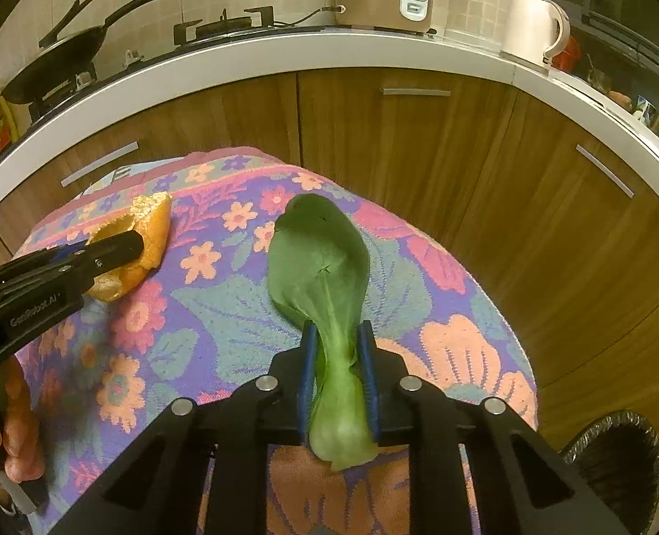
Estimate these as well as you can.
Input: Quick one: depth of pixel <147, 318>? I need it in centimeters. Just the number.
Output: 13.8
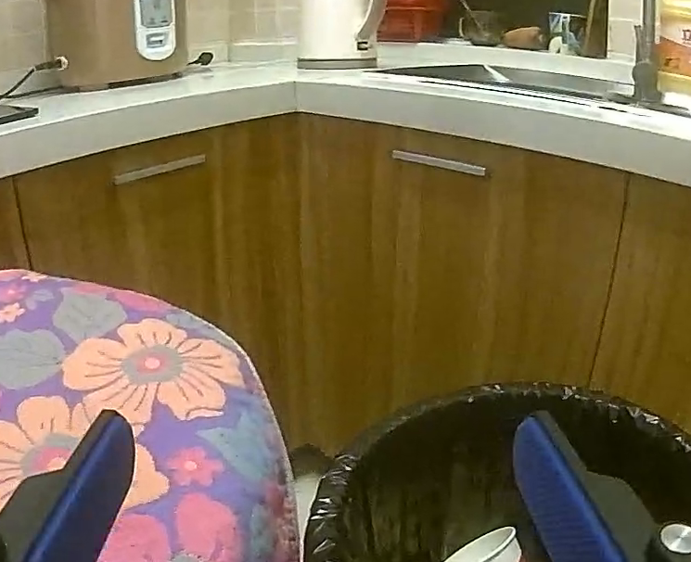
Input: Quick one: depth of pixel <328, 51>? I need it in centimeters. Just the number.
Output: 100.0
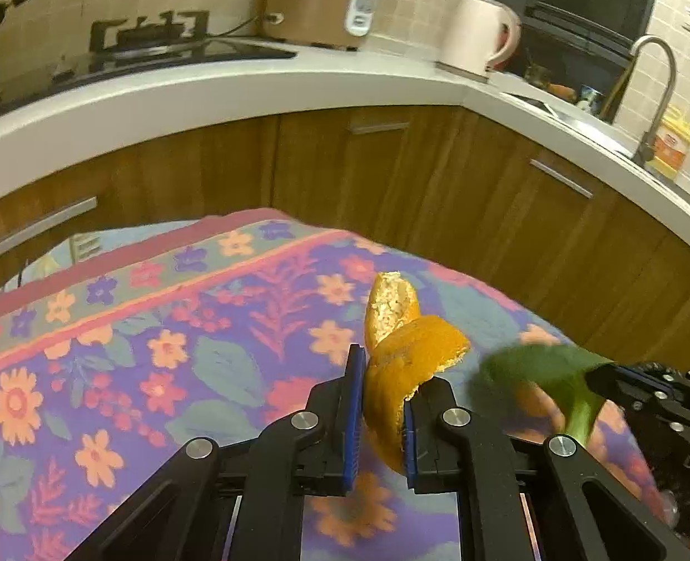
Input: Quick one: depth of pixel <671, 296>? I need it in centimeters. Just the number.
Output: 45.1
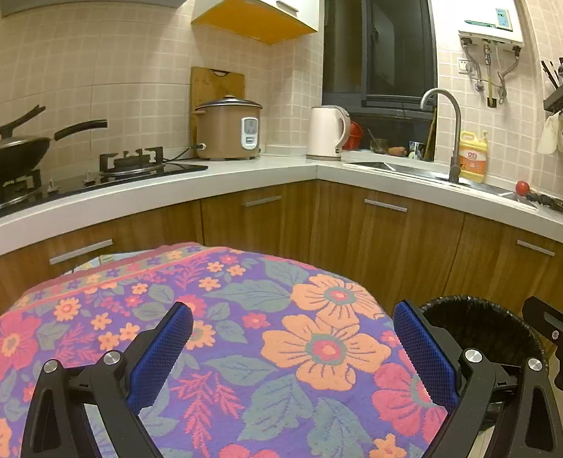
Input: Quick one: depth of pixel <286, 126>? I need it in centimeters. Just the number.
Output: 129.0
